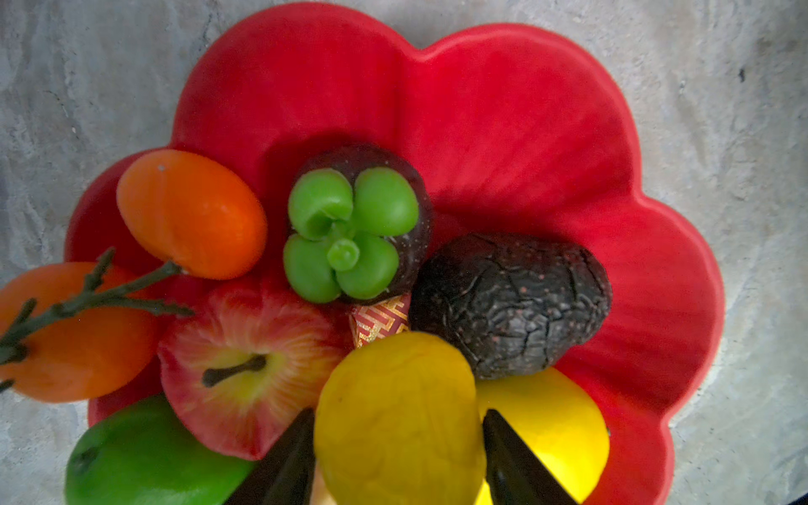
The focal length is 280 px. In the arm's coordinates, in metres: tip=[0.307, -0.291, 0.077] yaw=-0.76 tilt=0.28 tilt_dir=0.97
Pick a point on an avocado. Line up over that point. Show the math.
Avocado: at (511, 295)
Where the gripper would land: (400, 332)
Gap right in the picture ≈ 0.039 m
Gap up in the picture ≈ 0.037 m
Picture right, in the arm's axes = (cos(yaw), sin(yaw)) = (cos(-0.76), sin(-0.76)) = (0.725, -0.689)
Picture up, in the arm's axes = (-sin(yaw), cos(yaw)) = (0.689, 0.725)
Move = gap right × picture right + gap up × picture up = 0.039 × (0.725, -0.689) + 0.037 × (0.689, 0.725) = (0.054, 0.000) m
Goal = tip + move = (0.307, -0.291) + (0.054, 0.000) = (0.361, -0.291) m
Length of the move = √(0.054² + 0.000²) = 0.054 m
Already lined up (within 0.02 m)? 0.054 ≥ 0.02, so no
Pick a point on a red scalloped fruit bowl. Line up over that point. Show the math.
Red scalloped fruit bowl: at (501, 109)
Where the gripper would land: (400, 332)
Gap right in the picture ≈ 0.038 m
Gap up in the picture ≈ 0.099 m
Picture right, in the arm's axes = (cos(yaw), sin(yaw)) = (cos(-0.76), sin(-0.76)) = (0.725, -0.689)
Picture up, in the arm's axes = (-sin(yaw), cos(yaw)) = (0.689, 0.725)
Move = gap right × picture right + gap up × picture up = 0.038 × (0.725, -0.689) + 0.099 × (0.689, 0.725) = (0.096, 0.046) m
Goal = tip + move = (0.307, -0.291) + (0.096, 0.046) = (0.403, -0.245) m
Length of the move = √(0.096² + 0.046²) = 0.106 m
Already lined up (within 0.02 m)? 0.106 ≥ 0.02, so no
